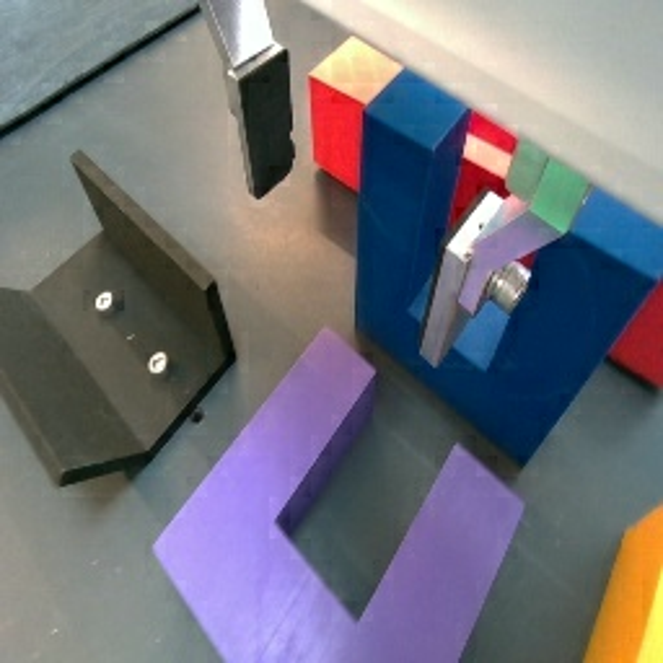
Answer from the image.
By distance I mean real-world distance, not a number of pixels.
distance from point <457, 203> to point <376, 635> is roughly 16.7 cm
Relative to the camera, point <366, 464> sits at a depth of 19.1 cm.
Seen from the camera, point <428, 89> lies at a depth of 15.1 cm.
